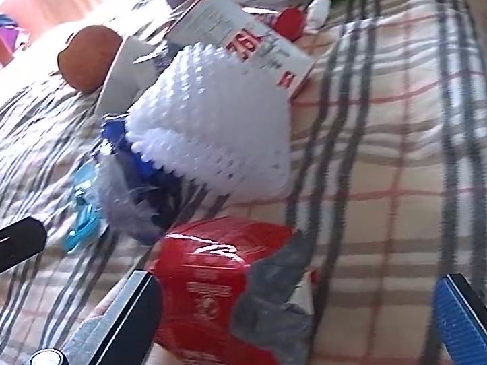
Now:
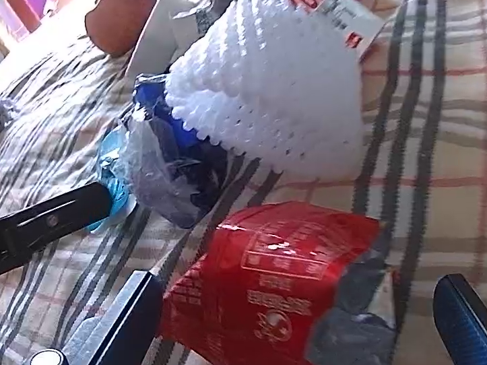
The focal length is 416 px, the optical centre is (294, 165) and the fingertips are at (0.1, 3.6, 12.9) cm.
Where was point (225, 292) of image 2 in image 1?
[171, 286]
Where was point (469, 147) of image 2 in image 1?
[383, 165]
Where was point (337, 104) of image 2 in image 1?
[265, 135]
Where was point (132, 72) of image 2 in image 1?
[101, 109]
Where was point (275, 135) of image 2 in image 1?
[218, 163]
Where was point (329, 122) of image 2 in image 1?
[259, 151]
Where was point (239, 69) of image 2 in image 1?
[183, 110]
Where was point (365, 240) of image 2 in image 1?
[281, 242]
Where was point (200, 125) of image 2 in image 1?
[155, 157]
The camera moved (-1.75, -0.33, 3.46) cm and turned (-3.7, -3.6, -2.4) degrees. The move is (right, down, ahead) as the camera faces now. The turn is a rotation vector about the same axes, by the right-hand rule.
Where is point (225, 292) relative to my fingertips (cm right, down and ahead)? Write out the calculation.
In image 1: (171, 286)
Lens distortion: large, but it has little effect on this depth
Without the rotation = (171, 286) rotated by (3.7, 3.6, 2.4) degrees = (196, 251)
Disparity in y = 251 − 292 = -41 px
Pixels from centre = 251 − 165 = 86 px
Depth = (focal length × move down − pixels from centre × move ahead) ÷ disparity = (416 × (-0.33) − 86 × 3.46) ÷ (-41) = (-137.28 − 297.56) ÷ (-41) = -434.84 ÷ (-41) = 10.6 cm
Right of the camera ≈ -1.8 cm
Down from the camera ≈ 3.4 cm
Offset = (right, down, depth) − fingertips = (-1.8, 3.4, 10.6) − (0.1, 3.6, 12.9) = (-1.9, -0.2, -2.3) cm
If I closed now, would that point be between the fingertips? yes
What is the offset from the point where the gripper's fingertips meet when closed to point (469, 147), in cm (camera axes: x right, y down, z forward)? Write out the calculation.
In image 1: (383, 165)
Lens distortion: too large to triangulate
Estimated depth ≈ 16.7 cm
Right of the camera ≈ 7.5 cm
Down from the camera ≈ -0.8 cm
Offset = (right, down, depth) − fingertips = (7.5, -0.8, 16.7) − (0.1, 3.6, 12.9) = (7.4, -4.4, 3.8) cm
If I closed now, would that point be between the fingertips? no
